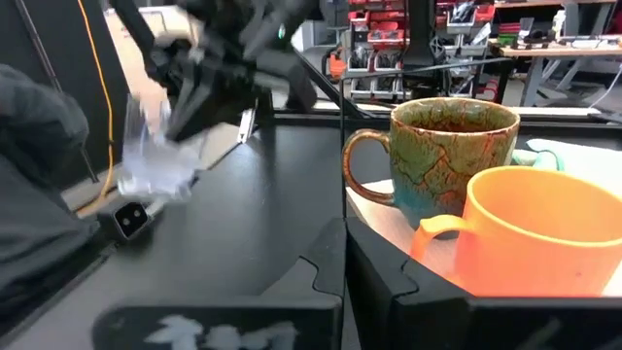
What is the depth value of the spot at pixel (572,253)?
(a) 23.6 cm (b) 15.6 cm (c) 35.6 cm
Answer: b
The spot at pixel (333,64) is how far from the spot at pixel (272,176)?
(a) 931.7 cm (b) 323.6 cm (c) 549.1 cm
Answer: b
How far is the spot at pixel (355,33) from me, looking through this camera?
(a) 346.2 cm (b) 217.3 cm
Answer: b
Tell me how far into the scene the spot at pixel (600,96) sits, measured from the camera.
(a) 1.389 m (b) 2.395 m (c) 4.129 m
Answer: b
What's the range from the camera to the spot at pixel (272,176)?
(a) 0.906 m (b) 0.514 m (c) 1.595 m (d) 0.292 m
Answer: b
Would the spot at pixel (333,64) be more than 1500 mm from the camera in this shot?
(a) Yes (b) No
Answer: a
